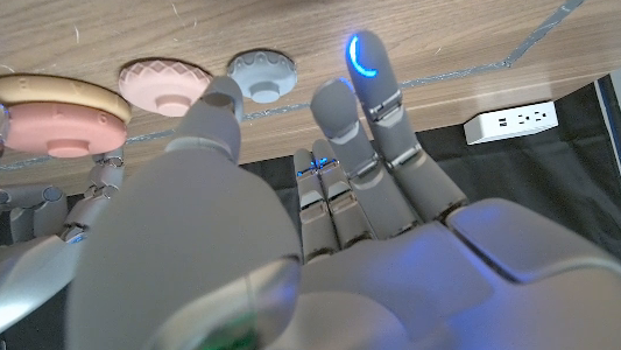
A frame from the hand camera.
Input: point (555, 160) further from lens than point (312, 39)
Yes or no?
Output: yes
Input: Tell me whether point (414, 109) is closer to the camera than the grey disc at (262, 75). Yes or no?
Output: no
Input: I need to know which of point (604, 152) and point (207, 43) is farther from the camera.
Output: point (604, 152)
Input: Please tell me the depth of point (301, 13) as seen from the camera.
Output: 18.1 centimetres
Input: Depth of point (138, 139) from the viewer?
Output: 36.8 centimetres
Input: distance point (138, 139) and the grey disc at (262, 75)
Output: 24.6 centimetres
